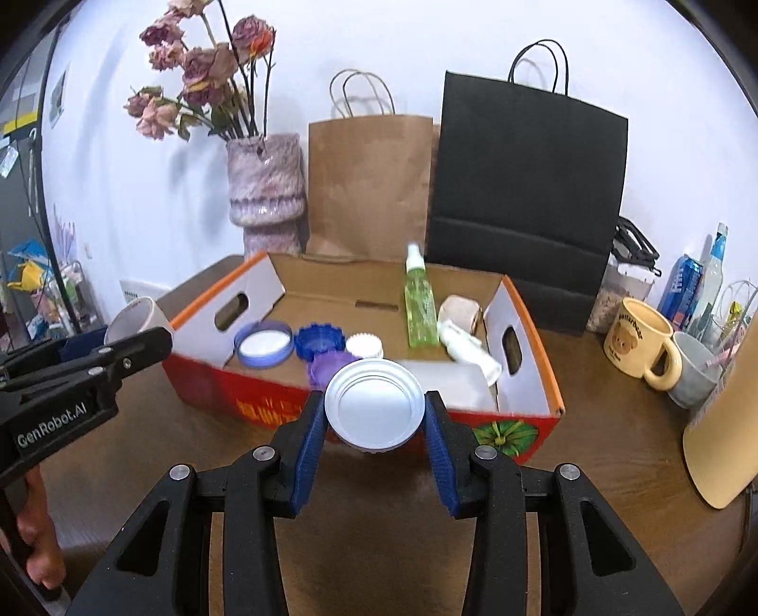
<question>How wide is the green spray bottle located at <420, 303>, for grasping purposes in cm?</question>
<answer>I'd put it at 3.2 centimetres.</answer>
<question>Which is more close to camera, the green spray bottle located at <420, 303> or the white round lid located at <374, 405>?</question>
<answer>Pretty sure it's the white round lid.</answer>
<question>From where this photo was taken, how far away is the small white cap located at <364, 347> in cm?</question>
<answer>Maybe 29.1 centimetres.</answer>
